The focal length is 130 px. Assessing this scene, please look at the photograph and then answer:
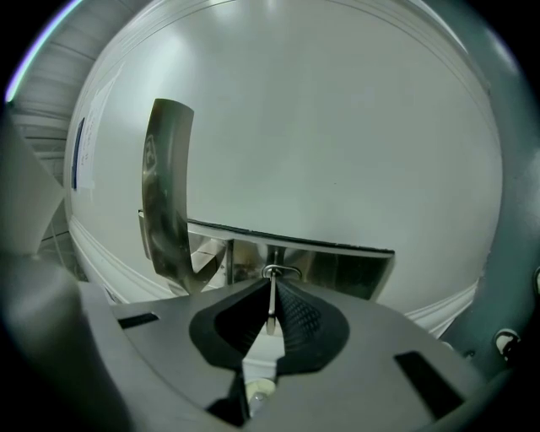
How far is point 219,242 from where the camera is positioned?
12.6 cm

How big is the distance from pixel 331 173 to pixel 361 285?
141 millimetres

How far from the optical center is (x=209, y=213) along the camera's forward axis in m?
0.125

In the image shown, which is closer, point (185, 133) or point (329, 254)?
point (185, 133)

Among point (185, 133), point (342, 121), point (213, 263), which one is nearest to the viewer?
point (185, 133)

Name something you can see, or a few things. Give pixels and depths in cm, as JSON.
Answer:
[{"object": "lever handle", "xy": [169, 202], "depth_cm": 6.0}, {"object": "lock plate", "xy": [338, 262], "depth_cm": 11.8}]

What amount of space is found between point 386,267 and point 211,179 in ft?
0.736

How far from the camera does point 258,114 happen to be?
101 mm

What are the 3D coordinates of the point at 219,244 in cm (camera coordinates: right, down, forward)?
(-5.5, 2.8, 12.6)

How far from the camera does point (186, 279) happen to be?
9.3 centimetres

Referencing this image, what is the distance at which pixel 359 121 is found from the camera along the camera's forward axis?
94mm

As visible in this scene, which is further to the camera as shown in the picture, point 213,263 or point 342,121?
point 213,263

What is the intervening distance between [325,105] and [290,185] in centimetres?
8.8

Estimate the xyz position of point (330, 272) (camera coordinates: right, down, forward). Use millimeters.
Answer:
(65, 61, 129)

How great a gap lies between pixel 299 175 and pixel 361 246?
0.101 m

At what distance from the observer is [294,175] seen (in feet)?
0.366

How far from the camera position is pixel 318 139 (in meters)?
0.102

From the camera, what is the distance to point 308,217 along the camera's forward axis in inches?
4.66
